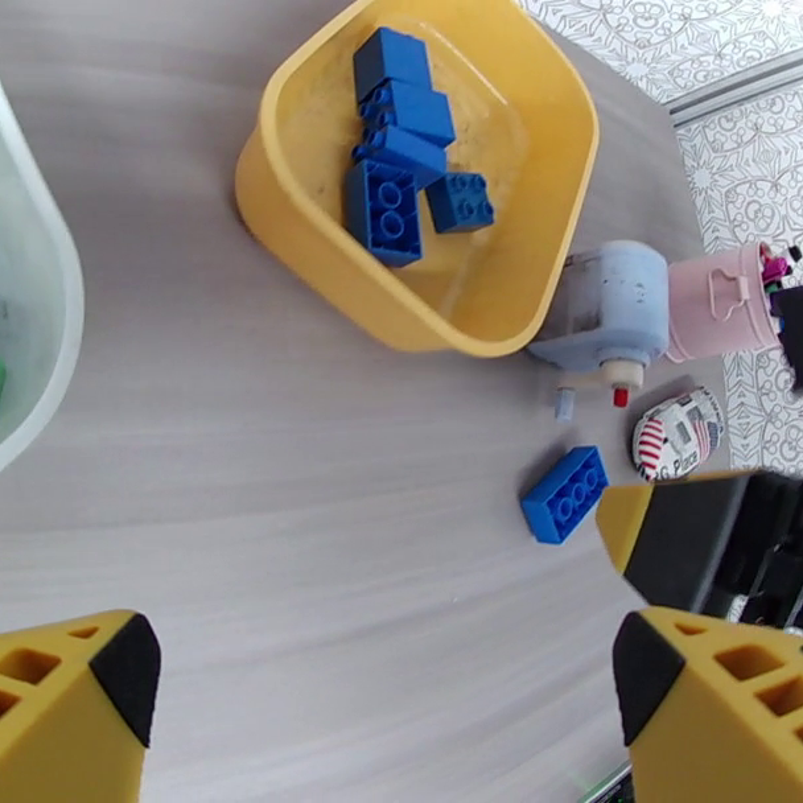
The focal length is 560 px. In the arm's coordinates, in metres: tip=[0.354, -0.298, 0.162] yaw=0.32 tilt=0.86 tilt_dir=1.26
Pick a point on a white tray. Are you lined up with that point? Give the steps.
White tray: at (54, 289)
Going straight down, the gripper lands at: (166, 560)
Gap right in the image ≈ -0.057 m
Gap up in the image ≈ 0.089 m
Image right, in the arm's axes = (cos(yaw), sin(yaw)) = (cos(0.32), sin(0.32)) = (0.949, 0.315)
Image up, in the arm's axes = (-sin(yaw), cos(yaw)) = (-0.315, 0.949)
Move = gap right · image right + gap up · image up = -0.057 · (0.949, 0.315) + 0.089 · (-0.315, 0.949) = (-0.082, 0.067) m
Goal = tip + move = (0.354, -0.298) + (-0.082, 0.067) = (0.272, -0.231) m
Length of the move = √((-0.082)² + 0.067²) = 0.106 m
Lined up (within 0.02 m)? 0.106 ≥ 0.02, so no
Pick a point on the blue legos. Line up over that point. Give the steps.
Blue legos: at (392, 211)
Going straight down, the gripper lands at: (166, 560)
Gap right in the image ≈ 0.089 m
Gap up in the image ≈ 0.163 m
Image right, in the arm's axes = (cos(yaw), sin(yaw)) = (cos(0.32), sin(0.32)) = (0.949, 0.315)
Image up, in the arm's axes = (-sin(yaw), cos(yaw)) = (-0.315, 0.949)
Move = gap right · image right + gap up · image up = 0.089 · (0.949, 0.315) + 0.163 · (-0.315, 0.949) = (0.033, 0.183) m
Goal = tip + move = (0.354, -0.298) + (0.033, 0.183) = (0.387, -0.115) m
Length of the move = √(0.033² + 0.183²) = 0.186 m
Lined up to begin with (within 0.02 m)? 0.186 ≥ 0.02, so no
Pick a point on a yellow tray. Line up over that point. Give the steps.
Yellow tray: at (278, 185)
Going straight down, the gripper lands at: (166, 560)
Gap right in the image ≈ 0.014 m
Gap up in the image ≈ 0.139 m
Image right, in the arm's axes = (cos(yaw), sin(yaw)) = (cos(0.32), sin(0.32)) = (0.949, 0.315)
Image up, in the arm's axes = (-sin(yaw), cos(yaw)) = (-0.315, 0.949)
Move = gap right · image right + gap up · image up = 0.014 · (0.949, 0.315) + 0.139 · (-0.315, 0.949) = (-0.030, 0.136) m
Goal = tip + move = (0.354, -0.298) + (-0.030, 0.136) = (0.324, -0.162) m
Length of the move = √((-0.030)² + 0.136²) = 0.139 m
Lined up to begin with (within 0.02 m)? 0.139 ≥ 0.02, so no
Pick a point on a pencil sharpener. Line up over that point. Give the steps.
Pencil sharpener: at (605, 312)
Going straight down, the gripper lands at: (166, 560)
Gap right in the image ≈ 0.206 m
Gap up in the image ≈ 0.127 m
Image right, in the arm's axes = (cos(yaw), sin(yaw)) = (cos(0.32), sin(0.32)) = (0.949, 0.315)
Image up, in the arm's axes = (-sin(yaw), cos(yaw)) = (-0.315, 0.949)
Move = gap right · image right + gap up · image up = 0.206 · (0.949, 0.315) + 0.127 · (-0.315, 0.949) = (0.155, 0.185) m
Goal = tip + move = (0.354, -0.298) + (0.155, 0.185) = (0.509, -0.113) m
Length of the move = √(0.155² + 0.185²) = 0.241 m
Lined up to begin with (within 0.02 m)? 0.241 ≥ 0.02, so no
